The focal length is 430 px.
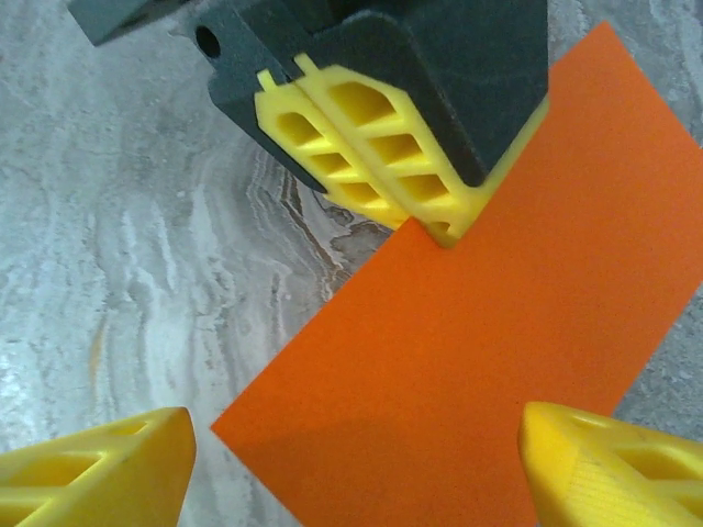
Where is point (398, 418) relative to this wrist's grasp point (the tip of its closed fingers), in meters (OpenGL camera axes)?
(0.010, -0.002, -0.011)

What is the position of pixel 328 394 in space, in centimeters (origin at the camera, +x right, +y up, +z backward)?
(-0.6, -3.1, -10.1)

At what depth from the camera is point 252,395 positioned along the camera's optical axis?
97 mm

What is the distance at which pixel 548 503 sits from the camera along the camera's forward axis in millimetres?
82

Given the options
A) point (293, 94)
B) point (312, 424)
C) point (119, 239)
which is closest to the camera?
point (293, 94)

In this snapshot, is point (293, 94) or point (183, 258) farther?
point (183, 258)

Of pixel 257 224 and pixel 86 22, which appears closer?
pixel 86 22

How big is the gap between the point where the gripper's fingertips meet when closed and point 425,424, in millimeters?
22

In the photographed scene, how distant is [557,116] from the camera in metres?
0.129

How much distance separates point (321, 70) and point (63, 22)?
16.1 cm

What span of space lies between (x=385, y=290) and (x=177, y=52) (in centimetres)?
13.6

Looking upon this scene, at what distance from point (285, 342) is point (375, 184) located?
67 millimetres

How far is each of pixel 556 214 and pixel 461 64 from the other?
0.075 metres

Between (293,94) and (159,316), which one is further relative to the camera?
(159,316)

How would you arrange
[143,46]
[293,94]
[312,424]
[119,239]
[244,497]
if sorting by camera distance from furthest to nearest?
[143,46]
[119,239]
[244,497]
[312,424]
[293,94]

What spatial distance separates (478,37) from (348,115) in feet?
0.081

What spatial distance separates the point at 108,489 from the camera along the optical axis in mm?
64

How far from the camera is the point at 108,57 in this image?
165 mm

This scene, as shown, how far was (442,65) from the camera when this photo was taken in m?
0.062

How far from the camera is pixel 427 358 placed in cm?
10.7

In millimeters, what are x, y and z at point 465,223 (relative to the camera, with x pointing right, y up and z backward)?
(25, 9, -95)

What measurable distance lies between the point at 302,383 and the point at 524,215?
7.6 cm

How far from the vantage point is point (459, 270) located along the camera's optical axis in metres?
0.113

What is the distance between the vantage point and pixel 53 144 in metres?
0.151

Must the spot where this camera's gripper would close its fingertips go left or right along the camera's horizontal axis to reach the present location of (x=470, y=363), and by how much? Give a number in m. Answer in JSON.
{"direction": "right", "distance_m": 0.029}

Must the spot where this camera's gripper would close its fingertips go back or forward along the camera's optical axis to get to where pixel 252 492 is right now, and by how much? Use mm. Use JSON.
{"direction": "forward", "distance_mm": 30}

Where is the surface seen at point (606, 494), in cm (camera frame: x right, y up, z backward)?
(3.8, -3.5, -6.4)
